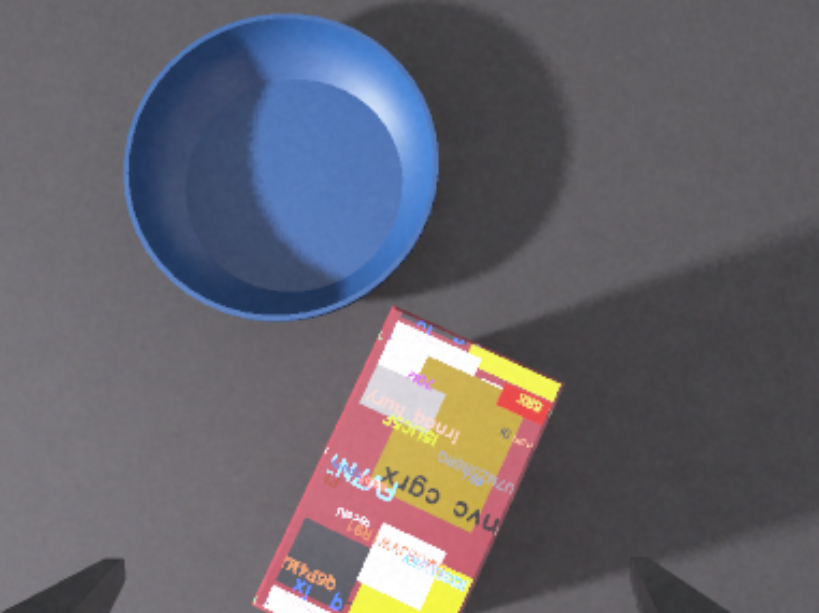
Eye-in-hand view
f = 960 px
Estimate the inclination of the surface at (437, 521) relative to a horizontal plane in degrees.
roughly 0 degrees
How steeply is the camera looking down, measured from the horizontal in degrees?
roughly 79 degrees
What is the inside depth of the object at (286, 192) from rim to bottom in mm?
roughly 20 mm
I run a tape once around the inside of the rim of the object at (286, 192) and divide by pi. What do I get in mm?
roughly 90 mm
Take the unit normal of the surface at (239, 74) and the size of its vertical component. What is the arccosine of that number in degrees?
roughly 47 degrees
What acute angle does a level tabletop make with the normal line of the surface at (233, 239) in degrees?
roughly 90 degrees
